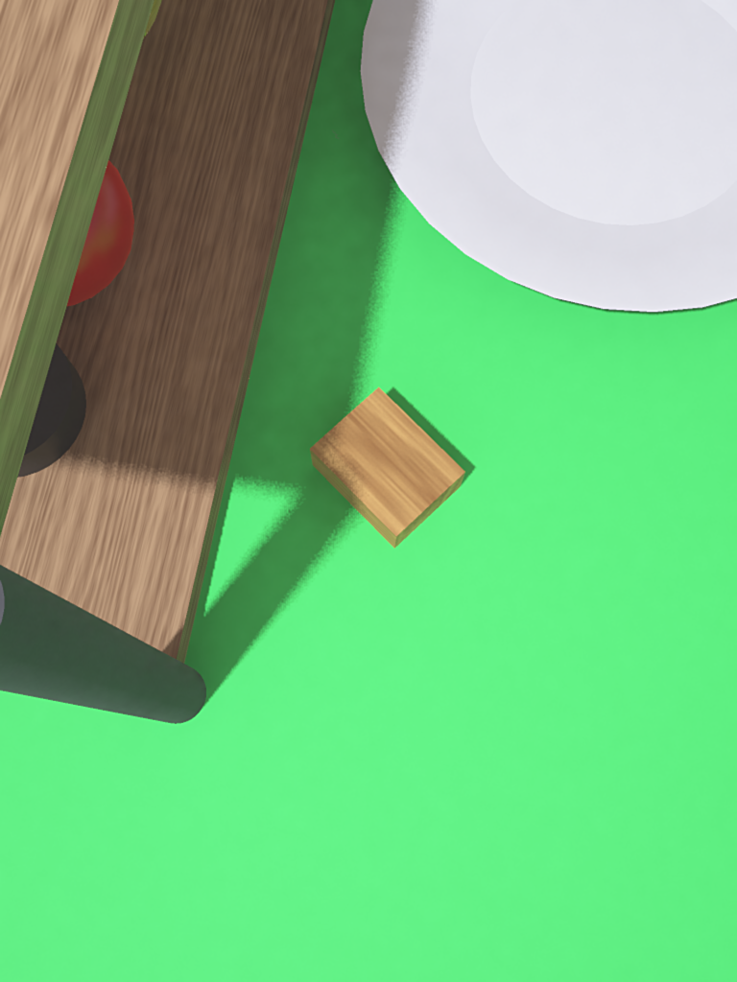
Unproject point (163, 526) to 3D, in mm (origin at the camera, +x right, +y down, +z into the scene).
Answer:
(-76, 13, 363)

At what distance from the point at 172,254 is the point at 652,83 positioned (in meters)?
0.223

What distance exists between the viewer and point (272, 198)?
1.313 ft

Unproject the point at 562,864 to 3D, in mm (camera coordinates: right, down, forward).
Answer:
(69, 133, 348)

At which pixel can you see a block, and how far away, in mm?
[387,467], 365 mm

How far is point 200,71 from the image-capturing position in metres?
0.416

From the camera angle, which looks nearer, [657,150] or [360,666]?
[360,666]

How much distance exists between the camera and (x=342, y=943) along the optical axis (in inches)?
13.42

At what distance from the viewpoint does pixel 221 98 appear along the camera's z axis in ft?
1.354

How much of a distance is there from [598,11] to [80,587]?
0.336 meters

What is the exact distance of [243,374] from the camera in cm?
38.3

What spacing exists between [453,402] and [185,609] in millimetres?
133

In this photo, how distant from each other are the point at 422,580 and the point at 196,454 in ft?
0.324

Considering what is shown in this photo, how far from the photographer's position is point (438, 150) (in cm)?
41.1

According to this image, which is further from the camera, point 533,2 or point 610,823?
point 533,2

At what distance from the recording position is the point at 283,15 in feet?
1.390

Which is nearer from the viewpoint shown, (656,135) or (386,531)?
(386,531)

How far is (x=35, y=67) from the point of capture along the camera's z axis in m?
0.187
